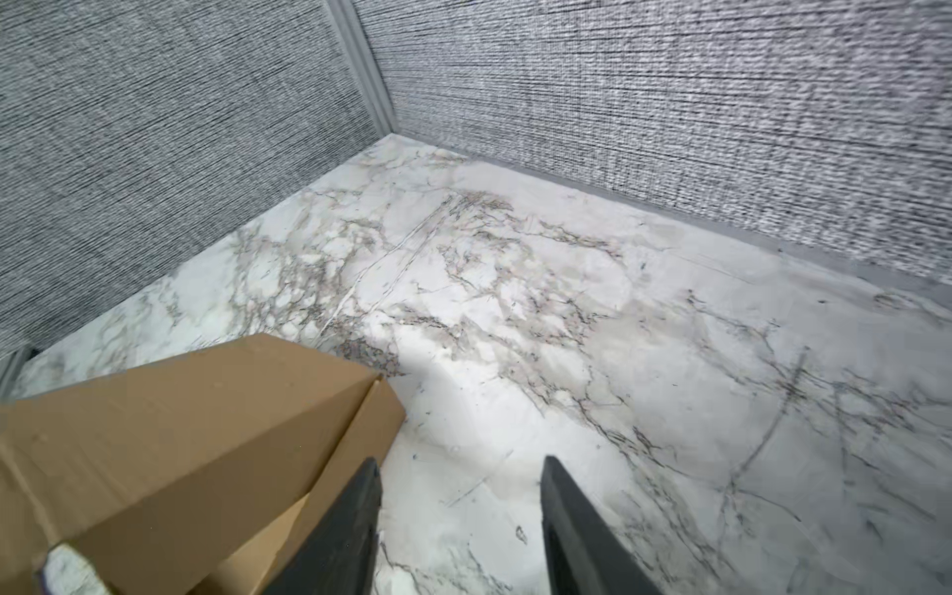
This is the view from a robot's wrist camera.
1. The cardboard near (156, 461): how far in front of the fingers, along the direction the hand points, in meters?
Around 0.031m.
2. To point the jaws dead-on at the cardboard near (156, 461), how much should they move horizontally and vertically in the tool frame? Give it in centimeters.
Left: 12.9cm, then down: 3.5cm.
